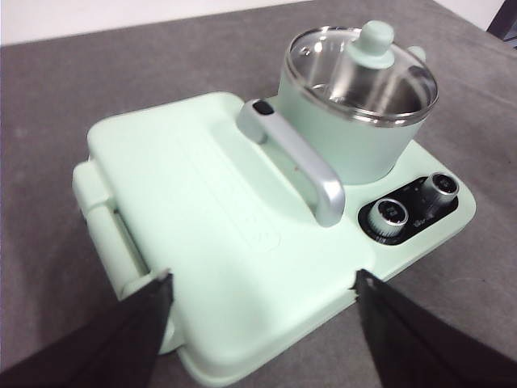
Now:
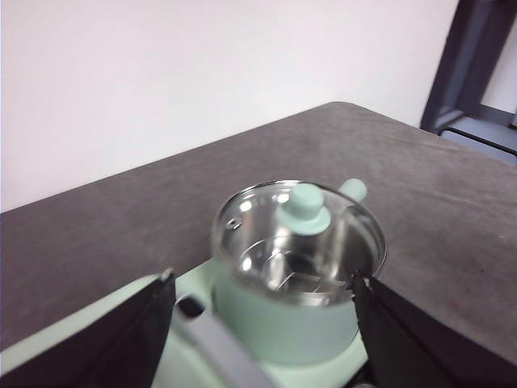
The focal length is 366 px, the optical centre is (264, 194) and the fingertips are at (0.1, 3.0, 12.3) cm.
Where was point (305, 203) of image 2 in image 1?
[377, 36]
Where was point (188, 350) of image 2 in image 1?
[257, 146]
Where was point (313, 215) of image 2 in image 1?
[381, 50]
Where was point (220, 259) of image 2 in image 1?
[289, 81]
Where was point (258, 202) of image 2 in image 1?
[328, 46]
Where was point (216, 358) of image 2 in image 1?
[286, 146]
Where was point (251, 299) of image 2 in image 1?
[316, 111]
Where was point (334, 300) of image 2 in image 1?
[384, 122]
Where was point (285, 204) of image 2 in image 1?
[355, 42]
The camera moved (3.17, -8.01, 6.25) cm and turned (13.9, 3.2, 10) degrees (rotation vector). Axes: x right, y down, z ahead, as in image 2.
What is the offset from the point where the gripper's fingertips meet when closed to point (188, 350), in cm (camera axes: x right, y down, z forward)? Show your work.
Same point in image 1: (257, 146)
Lens distortion: small
Corrected for the turn = (257, 146) rotated by (-13.9, -3.2, -10) degrees = (236, 239)
Disparity in y = 239 − 350 = -111 px
Pixels from centre = 239 − 194 = 45 px
Depth = (focal length × move down − pixels from centre × move ahead) / disparity = (366 × (-8.01) − 45 × 6.25) / (-111) = (-2931.66 − 281.25) / (-111) = -3212.91 / (-111) = 28.9 cm
Right of the camera = (x − centre x) × depth / focal length = (188 − 264) × 28.9 / 366 = -6.0 cm
Down from the camera = (y − centre y) × depth / focal length = (350 − 194) × 28.9 / 366 = 12.3 cm
From the fingertips = (right, down, depth) − fingertips = (-6.0, 12.3, 28.9) − (0.1, 3.0, 12.3) = (-6.1, 9.3, 16.6) cm
Would the fingertips close on that exact spot? no
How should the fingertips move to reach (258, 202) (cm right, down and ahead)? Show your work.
Same point in image 1: (328, 46)
Lens distortion: small
Corrected for the turn = (328, 46) rotated by (-13.9, -3.2, -10) degrees = (286, 136)
Disparity in y = 136 − 202 = -66 px
Pixels from centre = 136 − 194 = -58 px
Depth = (focal length × move down − pixels from centre × move ahead) / disparity = (366 × (-8.01) − (-58) × 6.25) / (-66) = (-2931.66 − (-362.5)) / (-66) = -2569.16 / (-66) = 38.9 cm
Right of the camera = (x − centre x) × depth / focal length = (258 − 264) × 38.9 / 366 = -0.6 cm
Down from the camera = (y − centre y) × depth / focal length = (202 − 194) × 38.9 / 366 = 0.9 cm
From the fingertips = (right, down, depth) − fingertips = (-0.6, 0.9, 38.9) − (0.1, 3.0, 12.3) = (-0.7, -2.1, 26.6) cm
Would the fingertips close on that exact spot? no
